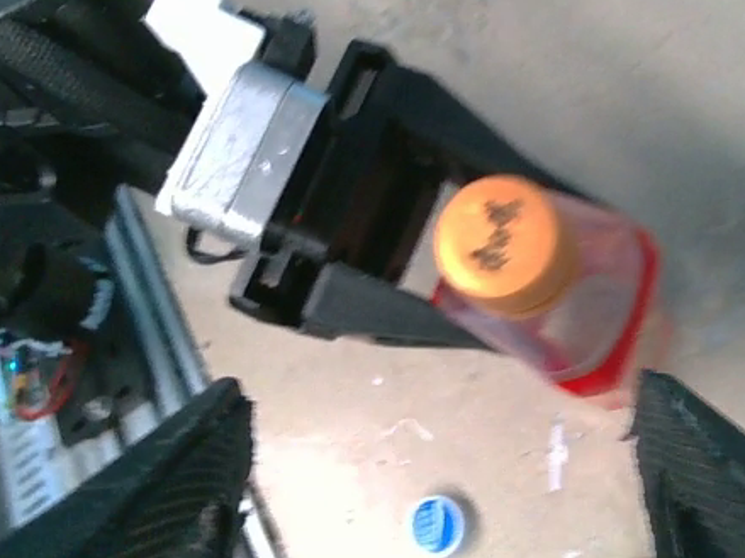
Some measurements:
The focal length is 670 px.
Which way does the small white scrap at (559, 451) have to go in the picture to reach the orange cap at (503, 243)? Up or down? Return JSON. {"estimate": "up"}
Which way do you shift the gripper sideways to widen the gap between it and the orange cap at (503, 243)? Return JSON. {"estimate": "left"}
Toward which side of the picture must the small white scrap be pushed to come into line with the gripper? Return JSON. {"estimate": "left"}
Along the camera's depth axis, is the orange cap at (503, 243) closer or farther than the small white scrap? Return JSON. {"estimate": "closer"}
